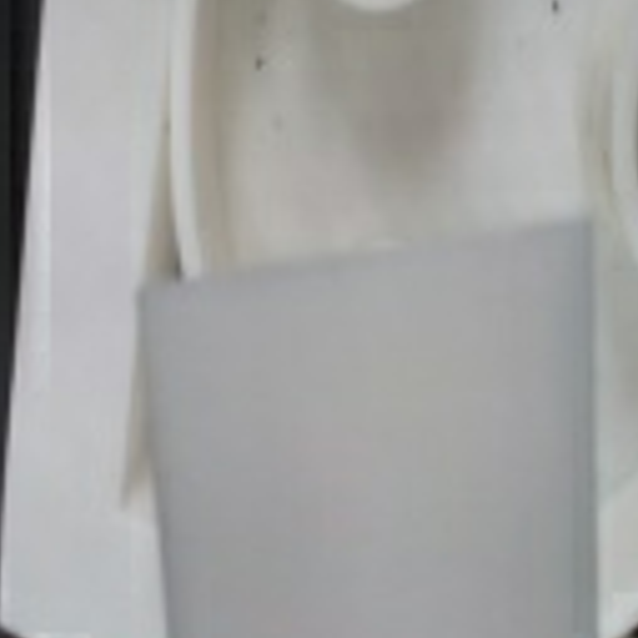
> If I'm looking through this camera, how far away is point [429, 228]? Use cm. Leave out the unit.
14.6
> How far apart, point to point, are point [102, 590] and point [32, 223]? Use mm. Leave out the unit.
38
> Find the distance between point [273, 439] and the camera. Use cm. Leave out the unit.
6.4
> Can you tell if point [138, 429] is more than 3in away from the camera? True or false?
true
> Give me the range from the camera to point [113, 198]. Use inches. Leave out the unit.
5.1
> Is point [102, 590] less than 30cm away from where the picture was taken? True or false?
true
